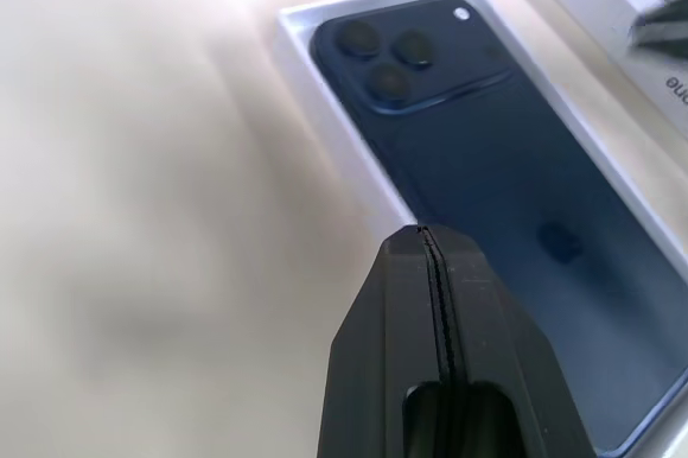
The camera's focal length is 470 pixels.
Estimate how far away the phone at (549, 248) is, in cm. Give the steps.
Real span ≈ 15.8 cm
Edge pixels: (370, 11), (666, 403)
Apparent span = √((666 − 370)² + (403 − 11)²) = 491 px
Depth = focal length × real span / apparent span = 470 × 15.8 / 491 = 15.1 cm
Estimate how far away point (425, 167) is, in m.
0.145
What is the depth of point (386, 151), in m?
0.145
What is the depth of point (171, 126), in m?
0.142
